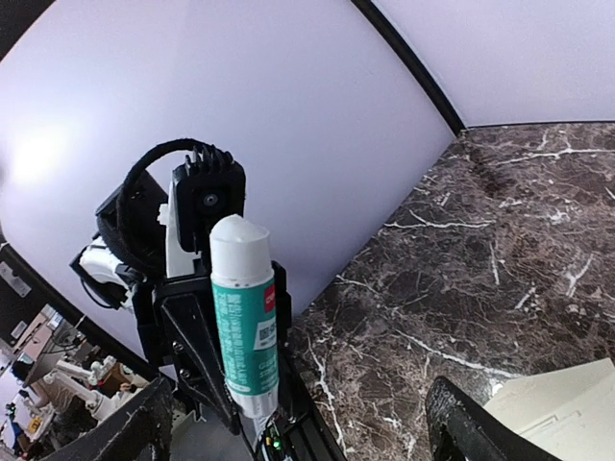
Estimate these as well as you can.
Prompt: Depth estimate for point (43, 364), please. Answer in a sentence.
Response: The camera is separated from point (43, 364) by 758 millimetres.

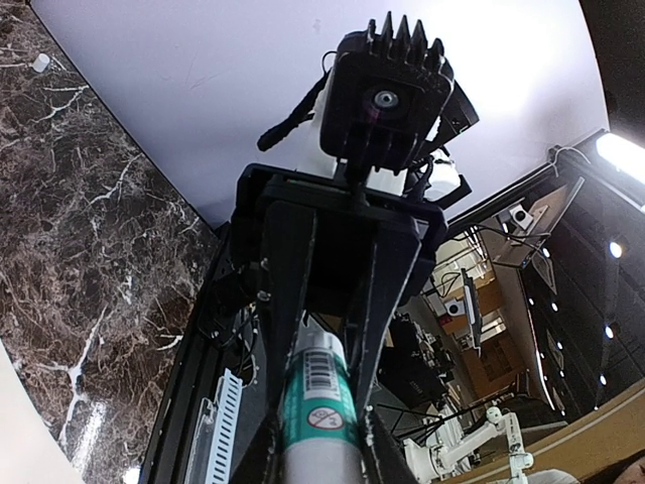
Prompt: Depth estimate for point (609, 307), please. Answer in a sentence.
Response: The camera is separated from point (609, 307) by 2982 millimetres.

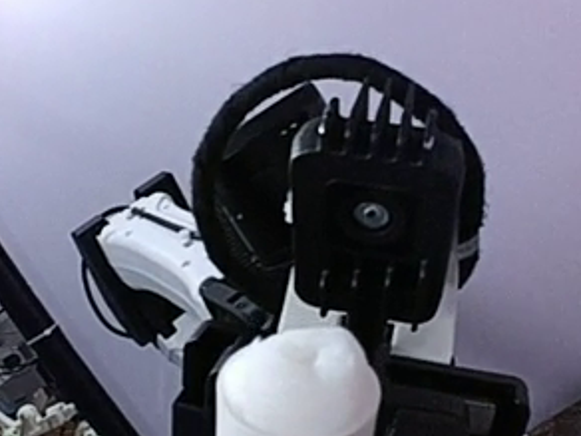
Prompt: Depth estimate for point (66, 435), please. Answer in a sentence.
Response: The camera is separated from point (66, 435) by 1209 millimetres.

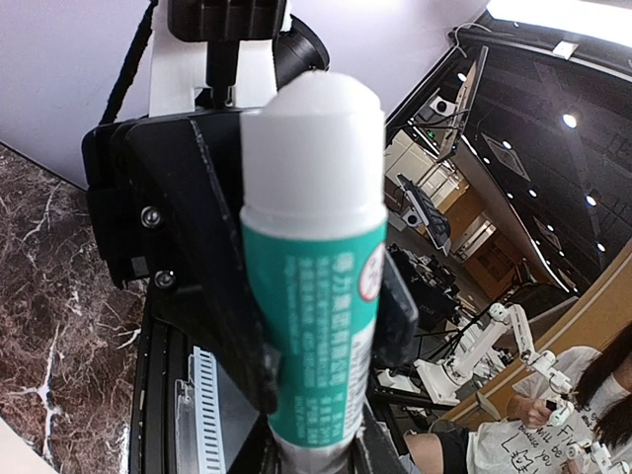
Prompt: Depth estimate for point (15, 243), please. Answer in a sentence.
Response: The camera is separated from point (15, 243) by 368 millimetres.

